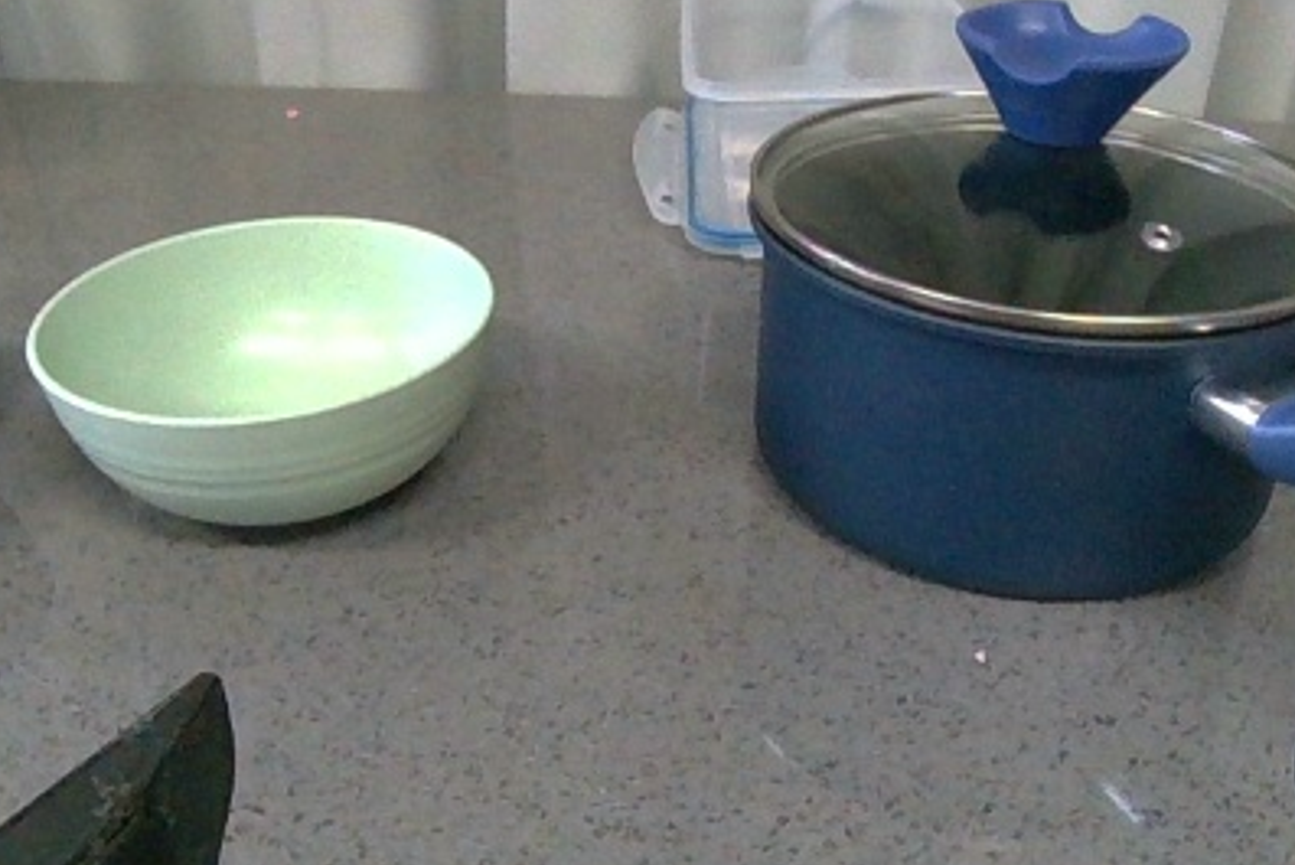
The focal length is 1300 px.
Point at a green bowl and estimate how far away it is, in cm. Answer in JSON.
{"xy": [265, 370], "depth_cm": 42.7}
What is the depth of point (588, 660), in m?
0.330
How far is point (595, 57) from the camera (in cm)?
72.8
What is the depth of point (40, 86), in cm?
77.9
